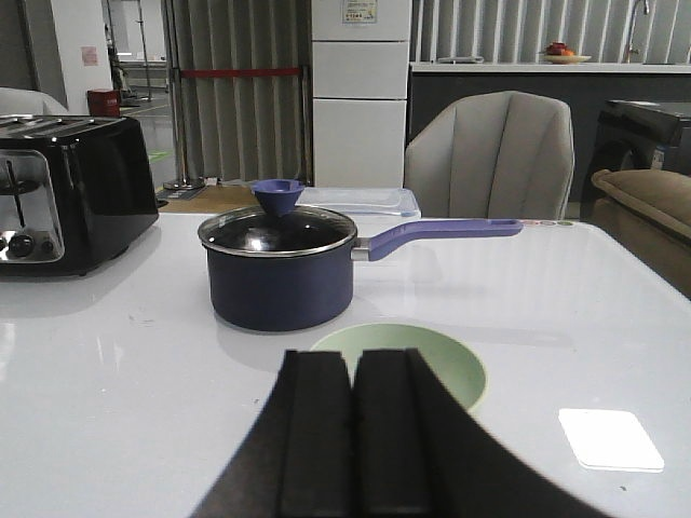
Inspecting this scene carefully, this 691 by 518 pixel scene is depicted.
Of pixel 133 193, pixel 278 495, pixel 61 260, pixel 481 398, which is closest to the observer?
pixel 278 495

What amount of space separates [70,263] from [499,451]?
26.53 inches

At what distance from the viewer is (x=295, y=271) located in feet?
1.734

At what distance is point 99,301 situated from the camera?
0.620 metres

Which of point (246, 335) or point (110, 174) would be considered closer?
point (246, 335)

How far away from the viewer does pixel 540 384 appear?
1.553 feet

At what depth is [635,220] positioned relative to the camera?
1.523 metres

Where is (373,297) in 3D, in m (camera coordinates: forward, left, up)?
(0.635, -0.037, -0.061)

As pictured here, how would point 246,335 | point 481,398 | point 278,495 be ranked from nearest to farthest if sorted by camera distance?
point 278,495, point 481,398, point 246,335

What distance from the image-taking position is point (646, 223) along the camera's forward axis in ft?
4.804

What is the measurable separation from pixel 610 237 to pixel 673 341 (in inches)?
12.87

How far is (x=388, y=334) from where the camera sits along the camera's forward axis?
45.5 centimetres

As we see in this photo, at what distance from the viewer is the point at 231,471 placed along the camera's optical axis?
0.078 metres

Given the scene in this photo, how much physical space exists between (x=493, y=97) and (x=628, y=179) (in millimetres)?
473

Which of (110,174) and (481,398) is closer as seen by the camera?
(481,398)

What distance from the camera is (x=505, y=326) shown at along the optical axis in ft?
1.878

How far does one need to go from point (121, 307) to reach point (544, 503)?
60.8 centimetres

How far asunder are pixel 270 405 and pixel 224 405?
0.373 m

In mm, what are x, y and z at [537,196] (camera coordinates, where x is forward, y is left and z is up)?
(1455, -531, 135)

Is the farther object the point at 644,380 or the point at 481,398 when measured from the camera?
the point at 644,380

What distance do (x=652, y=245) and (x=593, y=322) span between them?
1014 mm

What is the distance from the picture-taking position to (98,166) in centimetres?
68.9

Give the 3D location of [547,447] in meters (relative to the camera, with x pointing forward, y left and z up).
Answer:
(0.399, -0.153, -0.149)
